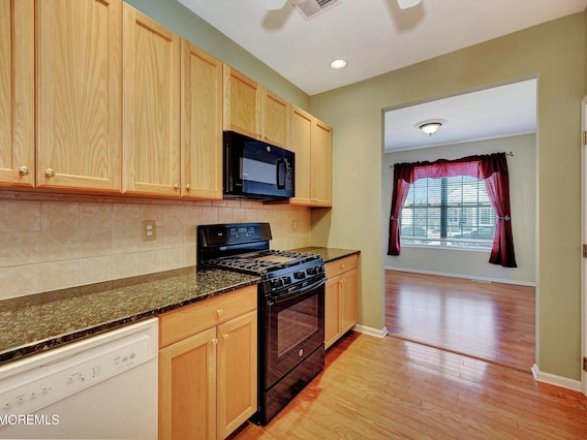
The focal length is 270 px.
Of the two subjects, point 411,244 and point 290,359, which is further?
point 411,244

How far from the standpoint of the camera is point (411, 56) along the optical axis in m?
2.55

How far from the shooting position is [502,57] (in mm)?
2303

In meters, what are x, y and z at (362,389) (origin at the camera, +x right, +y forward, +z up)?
(0.50, 2.02, -1.25)

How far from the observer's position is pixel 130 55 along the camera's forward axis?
4.37 ft

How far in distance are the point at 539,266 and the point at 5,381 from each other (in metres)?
3.05

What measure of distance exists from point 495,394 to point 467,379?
0.19 m

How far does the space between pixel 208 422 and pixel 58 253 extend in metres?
1.12

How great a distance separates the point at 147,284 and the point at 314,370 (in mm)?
1434

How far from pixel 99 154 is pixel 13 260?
608 mm

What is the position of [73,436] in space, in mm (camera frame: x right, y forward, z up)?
(-719, 874, -708)

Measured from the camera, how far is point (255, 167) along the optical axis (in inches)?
79.8

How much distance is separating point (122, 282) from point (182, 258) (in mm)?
448

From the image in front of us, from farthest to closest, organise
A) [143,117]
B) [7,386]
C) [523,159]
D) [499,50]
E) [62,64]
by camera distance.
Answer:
[523,159]
[499,50]
[143,117]
[62,64]
[7,386]

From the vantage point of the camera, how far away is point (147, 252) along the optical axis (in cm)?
169

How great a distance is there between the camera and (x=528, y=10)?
6.56 ft

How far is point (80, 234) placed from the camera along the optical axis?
1.40 metres

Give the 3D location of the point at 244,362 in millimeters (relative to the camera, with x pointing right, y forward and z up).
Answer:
(-283, 1557, -813)

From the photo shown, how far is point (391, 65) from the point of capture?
2705 millimetres

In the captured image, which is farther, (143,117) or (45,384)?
(143,117)

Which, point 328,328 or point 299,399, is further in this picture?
point 328,328

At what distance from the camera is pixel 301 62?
2.62 metres

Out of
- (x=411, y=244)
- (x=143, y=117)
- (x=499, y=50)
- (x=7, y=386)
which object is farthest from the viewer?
(x=411, y=244)
